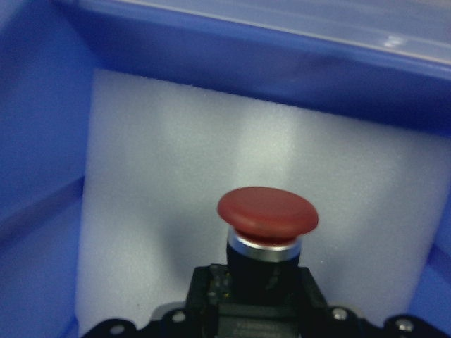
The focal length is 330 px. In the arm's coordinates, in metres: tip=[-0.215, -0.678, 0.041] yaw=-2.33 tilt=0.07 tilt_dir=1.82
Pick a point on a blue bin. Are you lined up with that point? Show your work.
Blue bin: at (53, 42)
Going straight down, the gripper lands at: (250, 274)
Offset right in the picture ≈ -0.069 m
Offset up in the picture ≈ 0.110 m
Picture right, in the arm's axes = (cos(yaw), sin(yaw)) = (cos(-2.33), sin(-2.33)) = (-0.688, -0.725)
Picture up, in the arm's axes = (-sin(yaw), cos(yaw)) = (0.725, -0.688)
Move = offset right × picture right + offset up × picture up = -0.069 × (-0.688, -0.725) + 0.110 × (0.725, -0.688) = (0.127, -0.026) m
Target = tip + move = (-0.215, -0.678) + (0.127, -0.026) = (-0.088, -0.704) m
Distance to move = √(0.127² + (-0.026)²) = 0.130 m
Lined up (within 0.02 m)? 0.130 ≥ 0.02, so no
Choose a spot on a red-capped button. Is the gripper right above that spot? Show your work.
Red-capped button: at (265, 215)
Going straight down, the gripper lands at: (250, 274)
Offset right in the picture ≈ 0.005 m
Offset up in the picture ≈ 0.044 m
Picture right, in the arm's axes = (cos(yaw), sin(yaw)) = (cos(-2.33), sin(-2.33)) = (-0.688, -0.725)
Picture up, in the arm's axes = (-sin(yaw), cos(yaw)) = (0.725, -0.688)
Move = offset right × picture right + offset up × picture up = 0.005 × (-0.688, -0.725) + 0.044 × (0.725, -0.688) = (0.028, -0.034) m
Target = tip + move = (-0.215, -0.678) + (0.028, -0.034) = (-0.187, -0.712) m
Distance to move = √(0.028² + (-0.034)²) = 0.044 m
Lined up (within 0.02 m)? 0.044 ≥ 0.02, so no
